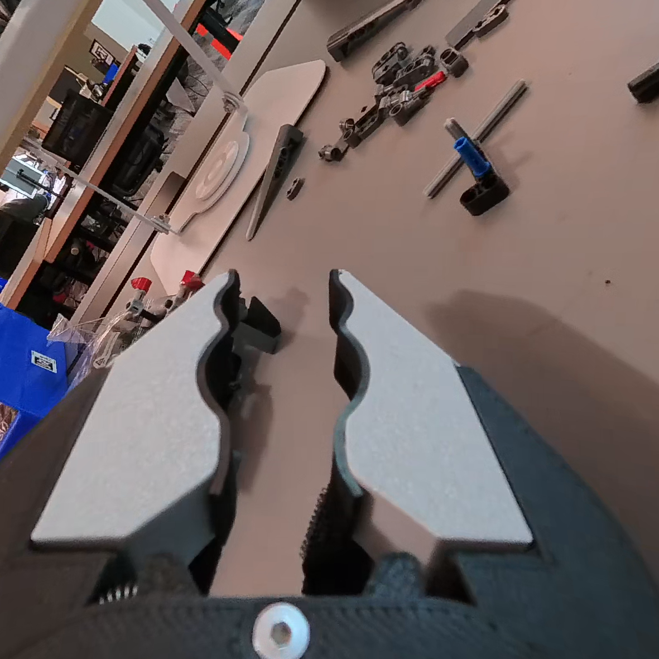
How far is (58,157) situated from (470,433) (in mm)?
3644

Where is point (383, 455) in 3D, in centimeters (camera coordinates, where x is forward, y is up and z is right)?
(7.6, -2.1, 0.8)

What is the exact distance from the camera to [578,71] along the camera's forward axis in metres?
0.173

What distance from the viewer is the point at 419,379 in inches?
3.66

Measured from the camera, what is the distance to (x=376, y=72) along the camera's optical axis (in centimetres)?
26.9

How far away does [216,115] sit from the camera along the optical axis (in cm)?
54.3

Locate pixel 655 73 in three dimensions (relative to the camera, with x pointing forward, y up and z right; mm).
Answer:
(142, 76, 95)

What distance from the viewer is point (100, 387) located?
0.278 ft

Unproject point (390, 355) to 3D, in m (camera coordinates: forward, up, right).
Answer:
(0.099, -0.005, 0.012)

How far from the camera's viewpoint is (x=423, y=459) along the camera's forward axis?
76 mm

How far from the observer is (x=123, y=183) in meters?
3.109

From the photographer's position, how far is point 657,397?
11.5 centimetres

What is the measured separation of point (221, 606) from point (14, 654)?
22mm

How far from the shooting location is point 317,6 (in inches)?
16.95
